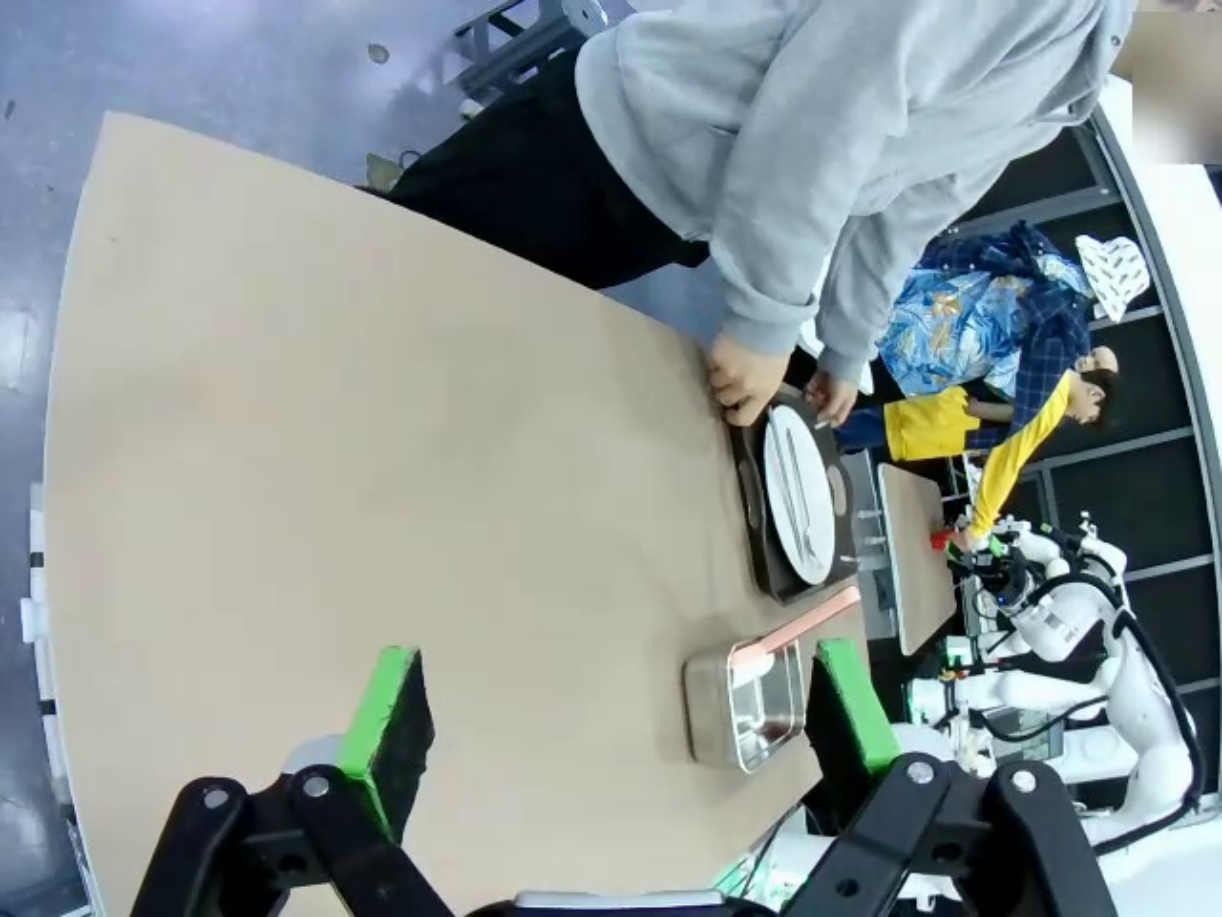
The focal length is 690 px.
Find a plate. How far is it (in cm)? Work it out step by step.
Pixel: (787, 428)
Opposite edges: (784, 408), (814, 583)
Apparent size = √((814 − 784)² + (583 − 408)²) = 178 px
Actual size ≈ 25.1 cm
Distance from the camera = focal length × actual size / apparent size = 690 × 25.1 / 178 = 97.3 cm
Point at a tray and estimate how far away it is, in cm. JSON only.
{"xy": [778, 581], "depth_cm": 84.9}
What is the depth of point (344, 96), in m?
1.494
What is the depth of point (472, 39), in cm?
187.3
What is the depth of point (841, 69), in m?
0.498
